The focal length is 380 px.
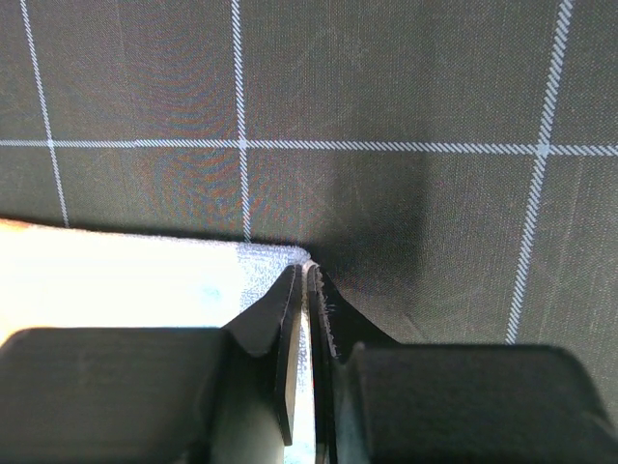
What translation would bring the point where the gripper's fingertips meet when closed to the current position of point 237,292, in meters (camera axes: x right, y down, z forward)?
(-0.030, 0.009, 0.020)

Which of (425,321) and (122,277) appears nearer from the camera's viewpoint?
(425,321)

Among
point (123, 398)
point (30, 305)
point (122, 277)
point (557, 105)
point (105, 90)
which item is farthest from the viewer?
point (30, 305)

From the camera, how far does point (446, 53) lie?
0.117 m

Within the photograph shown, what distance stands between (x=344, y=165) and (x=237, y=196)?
48 millimetres

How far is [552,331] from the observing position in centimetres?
12.8

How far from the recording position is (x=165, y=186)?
169 mm

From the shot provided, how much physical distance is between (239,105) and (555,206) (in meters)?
0.116

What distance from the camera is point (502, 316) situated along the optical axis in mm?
133

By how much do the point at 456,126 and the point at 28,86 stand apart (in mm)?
197

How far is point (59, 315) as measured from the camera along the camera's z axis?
218 millimetres

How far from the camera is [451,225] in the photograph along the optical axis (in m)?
0.131

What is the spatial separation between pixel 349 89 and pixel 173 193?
0.294ft

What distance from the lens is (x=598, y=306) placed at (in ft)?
0.399

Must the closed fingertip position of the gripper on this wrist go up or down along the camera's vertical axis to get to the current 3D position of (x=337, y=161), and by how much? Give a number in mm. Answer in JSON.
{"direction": "up", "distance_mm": 43}

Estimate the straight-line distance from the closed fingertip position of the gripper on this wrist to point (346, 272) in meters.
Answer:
0.017

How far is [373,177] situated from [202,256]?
0.277 ft

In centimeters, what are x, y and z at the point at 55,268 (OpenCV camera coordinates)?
(-14.2, 2.0, 20.9)

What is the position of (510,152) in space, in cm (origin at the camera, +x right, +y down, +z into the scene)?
(6.3, -2.5, 11.8)

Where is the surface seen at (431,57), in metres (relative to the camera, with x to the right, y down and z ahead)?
(0.038, -0.055, 0.119)

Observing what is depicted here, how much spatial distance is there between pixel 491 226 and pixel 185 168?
0.123 metres

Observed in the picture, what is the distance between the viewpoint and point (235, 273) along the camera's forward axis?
16.7cm

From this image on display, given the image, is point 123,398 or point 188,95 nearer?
point 123,398

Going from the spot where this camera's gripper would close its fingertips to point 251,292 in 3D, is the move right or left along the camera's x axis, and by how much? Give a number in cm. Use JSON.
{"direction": "left", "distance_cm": 2.3}

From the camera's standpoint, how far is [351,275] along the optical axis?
149 millimetres

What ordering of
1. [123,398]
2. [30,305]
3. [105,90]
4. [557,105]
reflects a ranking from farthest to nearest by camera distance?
[30,305], [105,90], [557,105], [123,398]

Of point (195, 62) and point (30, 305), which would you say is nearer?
point (195, 62)
